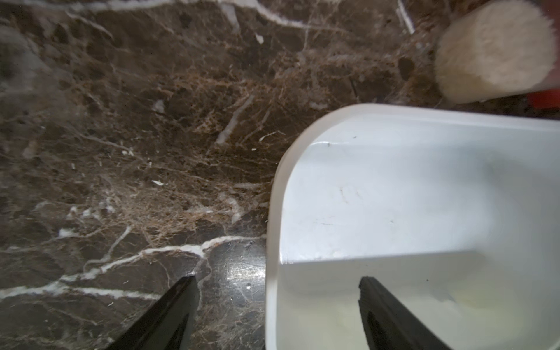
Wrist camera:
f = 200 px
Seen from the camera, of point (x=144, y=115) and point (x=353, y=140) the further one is point (x=353, y=140).
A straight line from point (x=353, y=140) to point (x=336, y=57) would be 0.06 m long.
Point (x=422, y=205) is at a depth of 0.18 m.
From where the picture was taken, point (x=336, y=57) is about 0.15 m away.
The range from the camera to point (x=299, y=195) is 0.16 m.
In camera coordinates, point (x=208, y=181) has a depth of 0.15 m.
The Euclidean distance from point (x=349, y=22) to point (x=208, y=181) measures 0.16 m.
